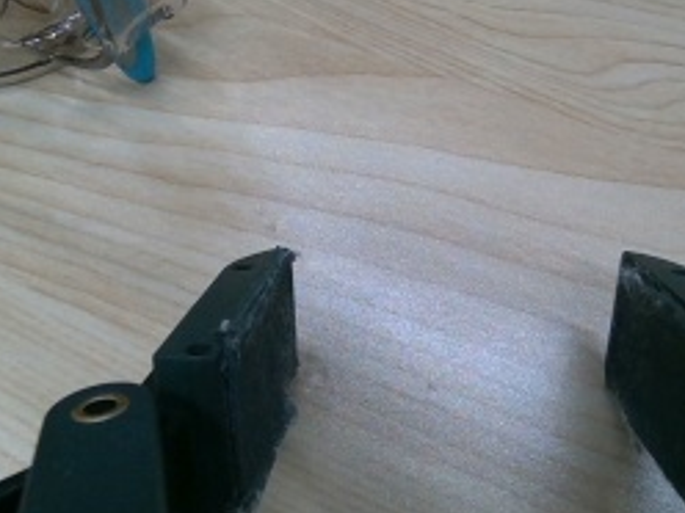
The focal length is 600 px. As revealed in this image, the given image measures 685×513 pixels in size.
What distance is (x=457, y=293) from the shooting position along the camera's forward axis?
0.371ft

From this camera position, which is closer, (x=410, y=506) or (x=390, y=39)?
(x=410, y=506)

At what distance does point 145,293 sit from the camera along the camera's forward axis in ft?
0.39

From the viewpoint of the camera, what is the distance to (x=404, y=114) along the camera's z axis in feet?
0.45

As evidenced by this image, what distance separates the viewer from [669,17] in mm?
149

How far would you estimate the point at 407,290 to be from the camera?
11.4cm

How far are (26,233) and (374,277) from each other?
0.07 m

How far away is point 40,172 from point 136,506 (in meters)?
0.10

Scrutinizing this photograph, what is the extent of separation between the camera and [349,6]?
0.16 metres

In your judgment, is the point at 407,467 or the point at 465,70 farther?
the point at 465,70

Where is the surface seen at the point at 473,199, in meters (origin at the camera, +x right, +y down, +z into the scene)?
(0.028, -0.012, 0.124)

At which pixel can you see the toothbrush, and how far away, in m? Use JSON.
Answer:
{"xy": [109, 12], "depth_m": 0.126}

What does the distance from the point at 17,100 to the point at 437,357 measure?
11.5 cm

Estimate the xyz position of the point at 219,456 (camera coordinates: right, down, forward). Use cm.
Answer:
(-1.3, 2.2, 6.8)

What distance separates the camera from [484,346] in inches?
4.22

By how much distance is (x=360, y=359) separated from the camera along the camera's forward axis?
0.354ft

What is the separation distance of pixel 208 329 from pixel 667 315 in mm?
58

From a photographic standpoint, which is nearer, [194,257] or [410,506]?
[410,506]
